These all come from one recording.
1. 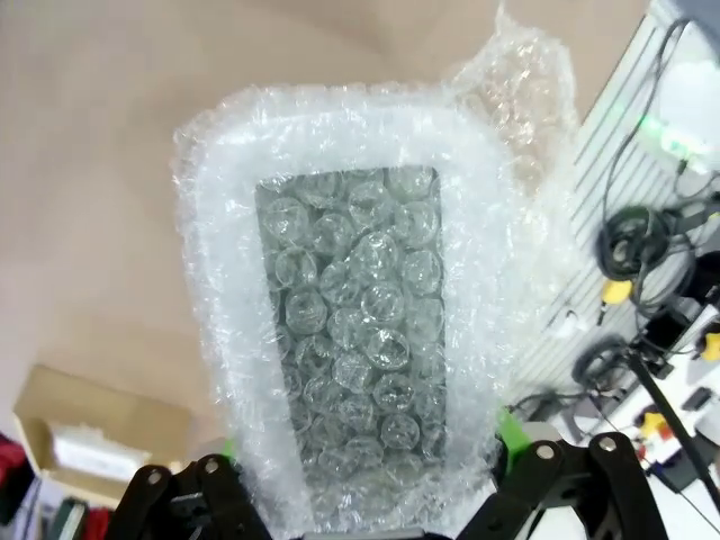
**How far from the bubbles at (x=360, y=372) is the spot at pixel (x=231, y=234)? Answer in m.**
0.041 meters.

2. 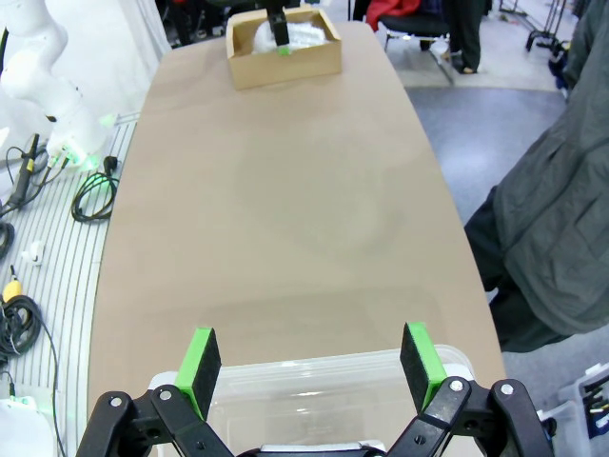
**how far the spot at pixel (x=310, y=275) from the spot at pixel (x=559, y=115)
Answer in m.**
2.551 meters.

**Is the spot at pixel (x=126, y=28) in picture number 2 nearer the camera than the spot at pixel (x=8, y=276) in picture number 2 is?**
No.

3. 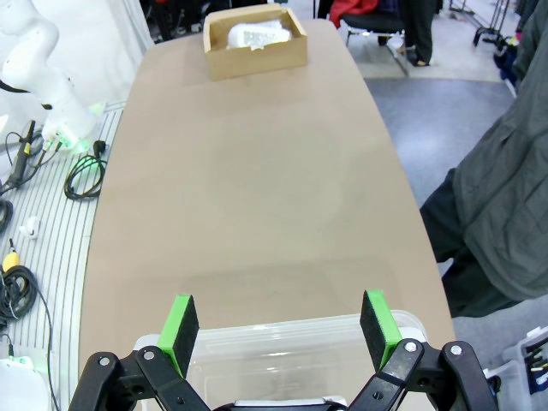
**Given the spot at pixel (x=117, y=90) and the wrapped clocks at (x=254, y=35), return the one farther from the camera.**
The spot at pixel (x=117, y=90).

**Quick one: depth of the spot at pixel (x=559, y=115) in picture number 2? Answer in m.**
1.960 meters.

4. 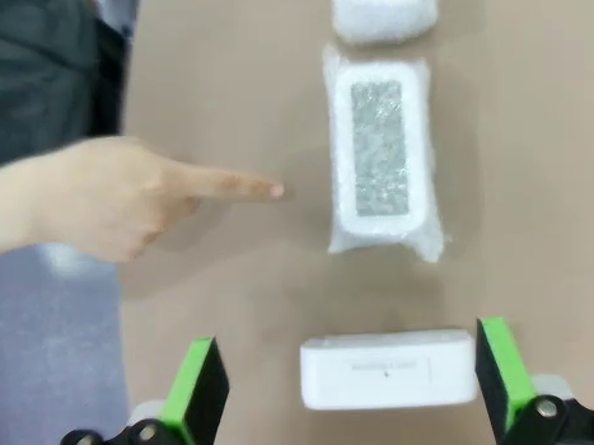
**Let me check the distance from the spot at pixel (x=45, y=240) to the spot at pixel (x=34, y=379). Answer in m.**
1.721 meters.

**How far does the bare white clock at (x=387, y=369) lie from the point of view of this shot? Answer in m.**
0.325 meters.

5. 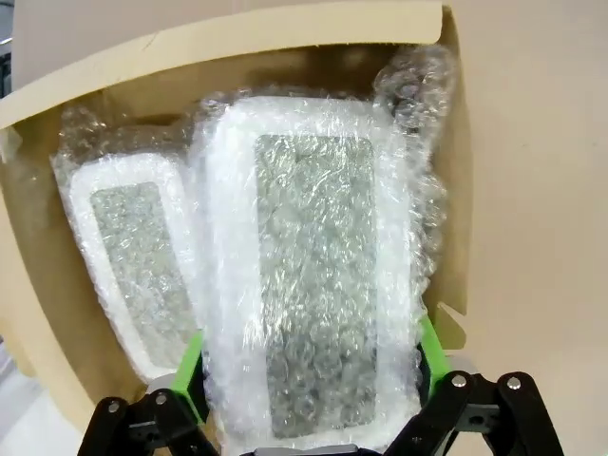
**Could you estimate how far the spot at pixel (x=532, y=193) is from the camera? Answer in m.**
0.177 meters.

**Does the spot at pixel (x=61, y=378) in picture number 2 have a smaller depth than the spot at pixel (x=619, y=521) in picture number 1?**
No.

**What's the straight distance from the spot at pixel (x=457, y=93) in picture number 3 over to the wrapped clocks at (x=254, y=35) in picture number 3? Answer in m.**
2.000 meters.

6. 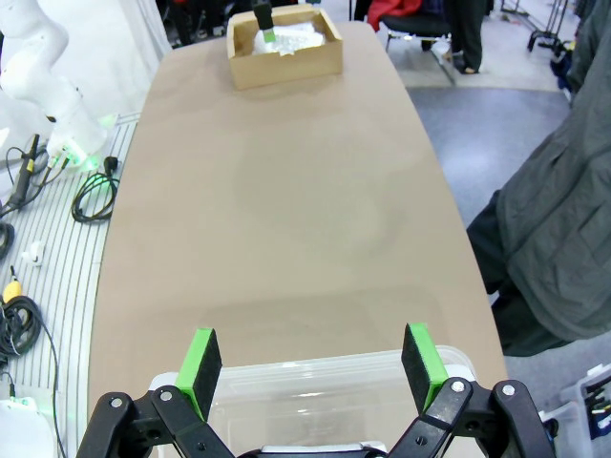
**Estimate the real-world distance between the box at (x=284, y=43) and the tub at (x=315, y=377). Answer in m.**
0.651 meters.

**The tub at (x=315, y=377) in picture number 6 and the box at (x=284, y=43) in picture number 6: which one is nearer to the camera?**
The tub.

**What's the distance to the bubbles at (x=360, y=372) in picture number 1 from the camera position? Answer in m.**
0.089 meters.

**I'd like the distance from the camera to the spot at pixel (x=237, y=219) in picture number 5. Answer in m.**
0.096 meters.

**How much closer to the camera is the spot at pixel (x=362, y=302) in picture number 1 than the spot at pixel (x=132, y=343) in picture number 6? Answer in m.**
0.366 meters.

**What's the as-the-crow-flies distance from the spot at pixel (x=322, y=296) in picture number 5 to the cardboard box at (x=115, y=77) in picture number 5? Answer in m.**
0.096 meters.

